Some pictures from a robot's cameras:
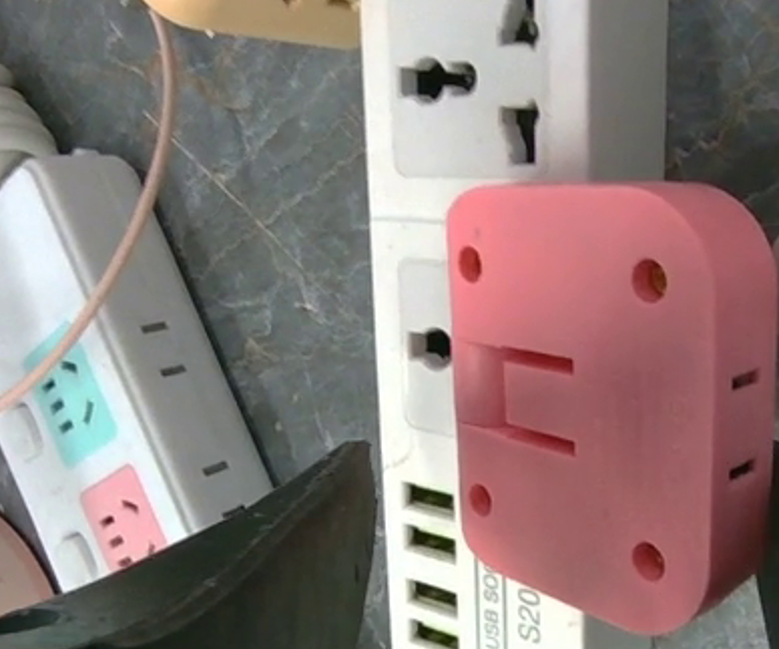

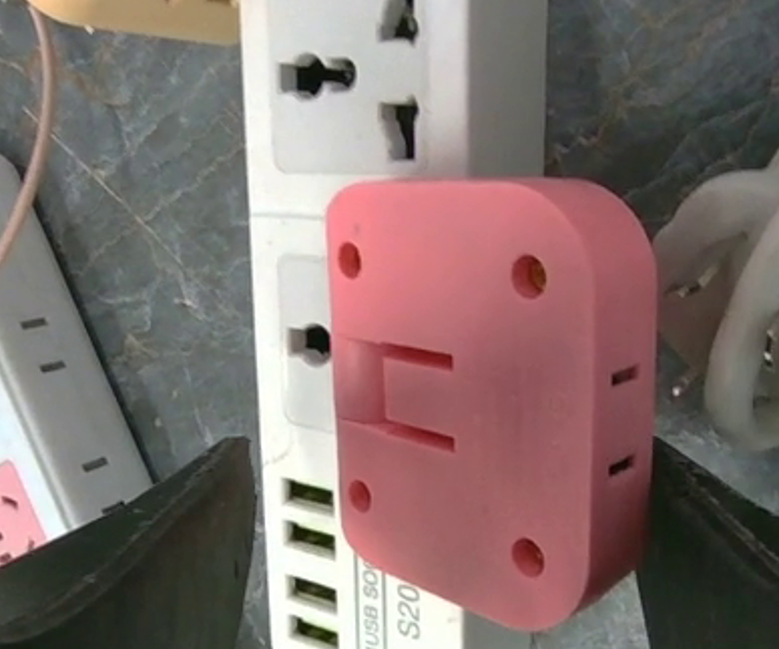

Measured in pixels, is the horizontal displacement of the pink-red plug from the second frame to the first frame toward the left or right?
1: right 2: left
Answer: 1: right
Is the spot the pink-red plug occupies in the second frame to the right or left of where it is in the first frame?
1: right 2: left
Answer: 2: left
